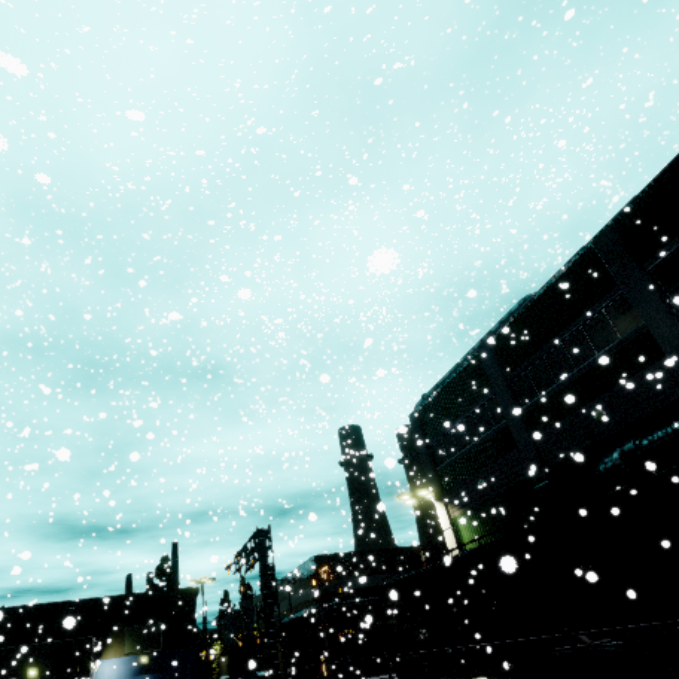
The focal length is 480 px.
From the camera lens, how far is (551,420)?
2238cm

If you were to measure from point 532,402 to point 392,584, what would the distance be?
11265 mm

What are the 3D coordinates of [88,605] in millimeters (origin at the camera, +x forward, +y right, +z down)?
(45811, -26300, 27931)

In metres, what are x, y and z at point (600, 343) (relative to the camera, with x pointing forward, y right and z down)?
(20.62, 10.34, 0.30)

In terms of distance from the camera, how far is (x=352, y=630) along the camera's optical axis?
4512 cm

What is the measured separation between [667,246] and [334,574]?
107 ft

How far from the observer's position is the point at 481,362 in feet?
87.9

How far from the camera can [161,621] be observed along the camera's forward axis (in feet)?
158

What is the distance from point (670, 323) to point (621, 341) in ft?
6.54

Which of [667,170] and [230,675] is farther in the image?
[230,675]

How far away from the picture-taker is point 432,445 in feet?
100

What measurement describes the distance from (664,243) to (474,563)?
1355 centimetres

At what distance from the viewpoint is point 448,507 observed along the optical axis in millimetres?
28581

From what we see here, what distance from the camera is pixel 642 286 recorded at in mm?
18870

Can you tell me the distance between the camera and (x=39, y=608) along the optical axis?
4406 cm

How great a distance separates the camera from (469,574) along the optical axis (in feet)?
61.8

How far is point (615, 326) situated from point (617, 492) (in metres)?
8.54

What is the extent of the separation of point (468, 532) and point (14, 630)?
46247 millimetres

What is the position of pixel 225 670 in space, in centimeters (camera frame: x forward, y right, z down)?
(6475, -1661, 4772)
